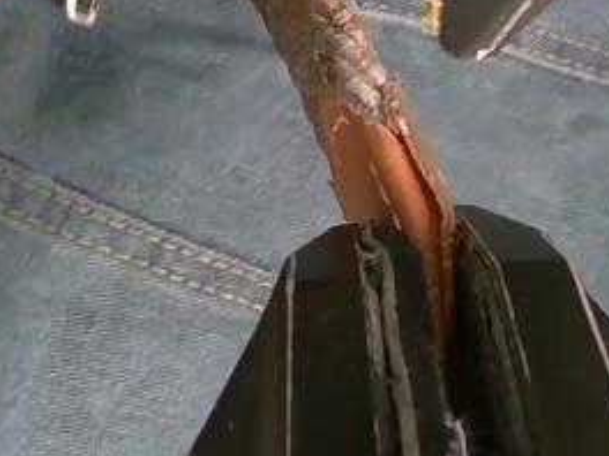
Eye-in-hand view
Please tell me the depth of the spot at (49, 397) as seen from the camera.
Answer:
20.2 centimetres, roughly.
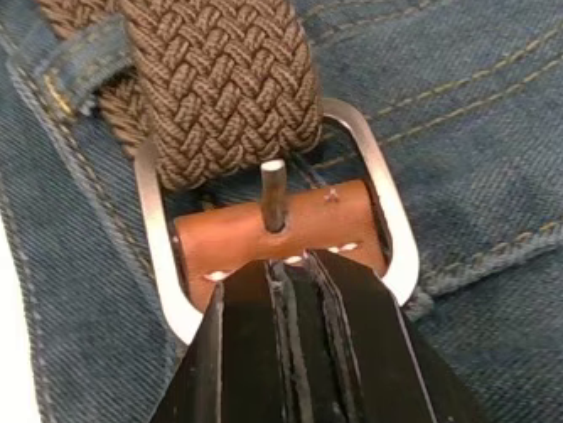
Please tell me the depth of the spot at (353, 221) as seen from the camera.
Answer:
10.3 centimetres, roughly.
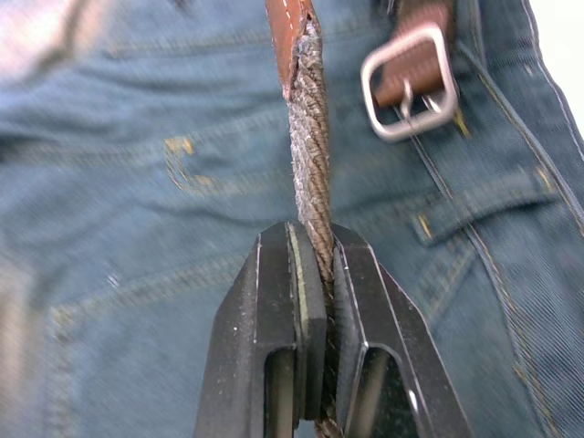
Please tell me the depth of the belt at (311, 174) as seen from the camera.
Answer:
8.3 centimetres, roughly.
